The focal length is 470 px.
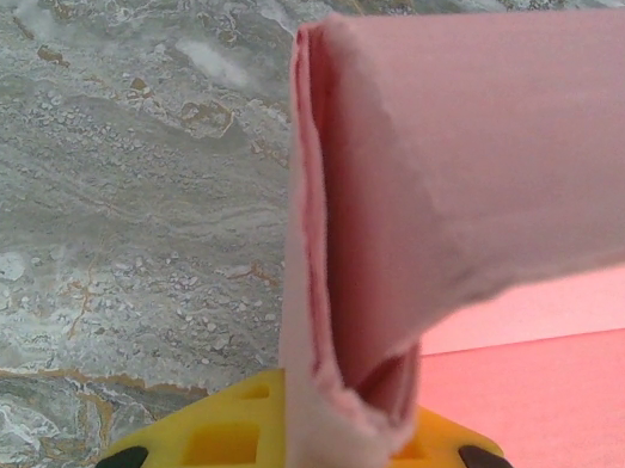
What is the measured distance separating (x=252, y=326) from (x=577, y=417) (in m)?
0.117

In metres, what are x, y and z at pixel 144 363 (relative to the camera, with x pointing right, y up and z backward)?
(-0.064, -0.049, -0.176)

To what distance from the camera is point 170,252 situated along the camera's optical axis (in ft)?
0.606

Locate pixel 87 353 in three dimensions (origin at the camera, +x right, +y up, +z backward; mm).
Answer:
(-83, -44, -170)

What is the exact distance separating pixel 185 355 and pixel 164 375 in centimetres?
1.1

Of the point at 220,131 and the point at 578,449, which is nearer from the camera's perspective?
the point at 578,449

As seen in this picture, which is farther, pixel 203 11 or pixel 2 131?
pixel 203 11

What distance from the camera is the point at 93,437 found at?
167 mm

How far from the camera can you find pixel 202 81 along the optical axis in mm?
198

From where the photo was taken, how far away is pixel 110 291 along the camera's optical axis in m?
0.175

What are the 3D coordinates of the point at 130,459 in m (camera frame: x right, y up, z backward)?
(-0.024, -0.029, -0.060)

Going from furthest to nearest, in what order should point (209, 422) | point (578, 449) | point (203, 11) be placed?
point (203, 11)
point (578, 449)
point (209, 422)

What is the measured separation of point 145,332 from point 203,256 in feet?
0.121

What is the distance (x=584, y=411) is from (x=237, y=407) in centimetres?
12.2

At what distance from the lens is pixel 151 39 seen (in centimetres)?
19.2

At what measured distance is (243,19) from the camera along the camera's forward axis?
0.208m

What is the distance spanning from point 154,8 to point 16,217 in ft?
0.338

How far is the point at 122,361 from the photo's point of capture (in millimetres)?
174

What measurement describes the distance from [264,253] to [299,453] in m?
0.143

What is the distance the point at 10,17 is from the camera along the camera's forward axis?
0.568 ft

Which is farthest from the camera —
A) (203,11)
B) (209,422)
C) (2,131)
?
(203,11)

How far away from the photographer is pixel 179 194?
18.9 cm

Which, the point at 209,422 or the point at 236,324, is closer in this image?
the point at 209,422
